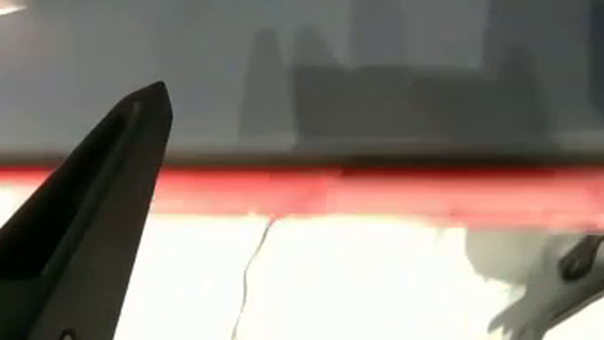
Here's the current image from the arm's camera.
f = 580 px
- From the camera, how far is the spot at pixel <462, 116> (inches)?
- 7.7in
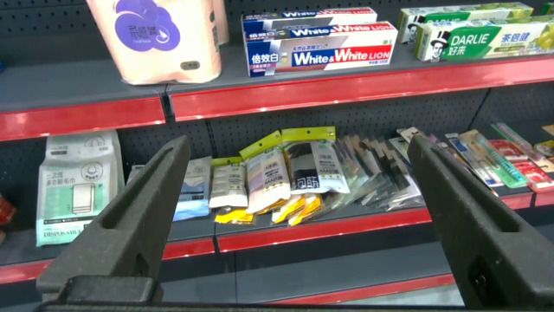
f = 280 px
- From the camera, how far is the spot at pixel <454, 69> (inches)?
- 17.3in
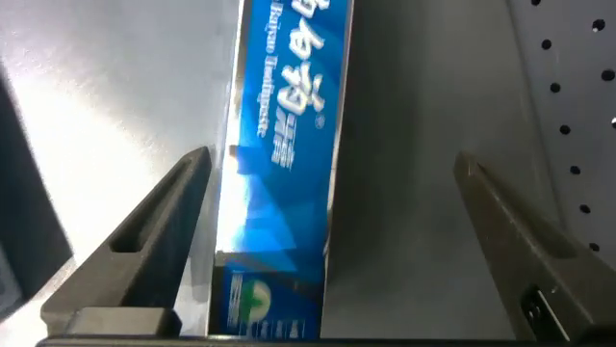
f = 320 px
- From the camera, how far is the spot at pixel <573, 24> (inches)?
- 6.2in
